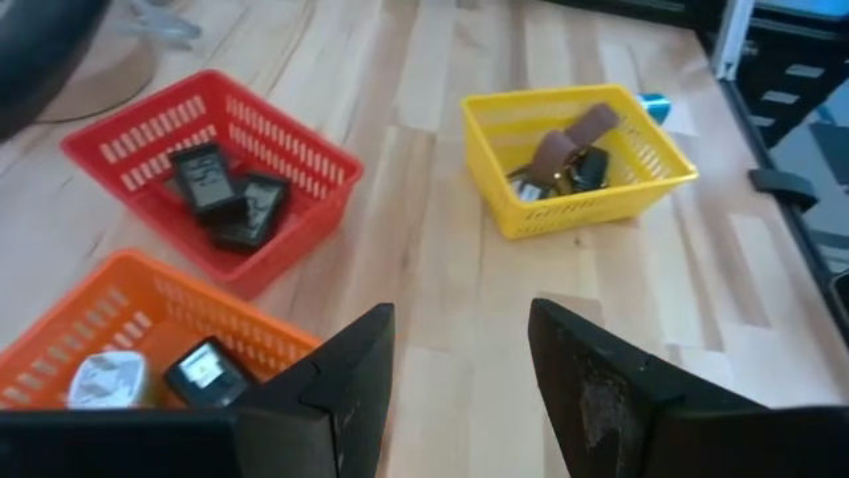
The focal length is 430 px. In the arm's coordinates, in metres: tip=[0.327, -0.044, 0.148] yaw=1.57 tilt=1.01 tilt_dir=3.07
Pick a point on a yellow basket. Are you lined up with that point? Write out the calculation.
Yellow basket: at (576, 152)
Spot straight below the gripper: (413, 457)
Gap right in the picture ≈ 0.124 m
Gap up in the picture ≈ 0.222 m
Picture right, in the arm's axes = (cos(yaw), sin(yaw)) = (cos(1.57), sin(1.57)) = (0.001, 1.000)
Picture up, in the arm's axes = (-sin(yaw), cos(yaw)) = (-1.000, 0.001)
Move = gap right * picture right + gap up * picture up = 0.124 * (0.001, 1.000) + 0.222 * (-1.000, 0.001) = (-0.222, 0.124) m
Target = tip + move = (0.327, -0.044) + (-0.222, 0.124) = (0.105, 0.080) m
Length of the move = sqrt((-0.222)^2 + 0.124^2) = 0.254 m
Lined up (within 0.02 m)? 0.254 >= 0.02, so no
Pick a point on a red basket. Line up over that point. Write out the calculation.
Red basket: at (218, 173)
Spot straight below the gripper: (413, 457)
Gap right in the picture ≈ -0.145 m
Gap up in the picture ≈ 0.170 m
Picture right, in the arm's axes = (cos(yaw), sin(yaw)) = (cos(1.57), sin(1.57)) = (0.001, 1.000)
Picture up, in the arm's axes = (-sin(yaw), cos(yaw)) = (-1.000, 0.001)
Move = gap right * picture right + gap up * picture up = -0.145 * (0.001, 1.000) + 0.170 * (-1.000, 0.001) = (-0.170, -0.145) m
Target = tip + move = (0.327, -0.044) + (-0.170, -0.145) = (0.157, -0.189) m
Length of the move = sqrt((-0.170)^2 + (-0.145)^2) = 0.223 m
Lined up already (within 0.02 m)? 0.223 >= 0.02, so no
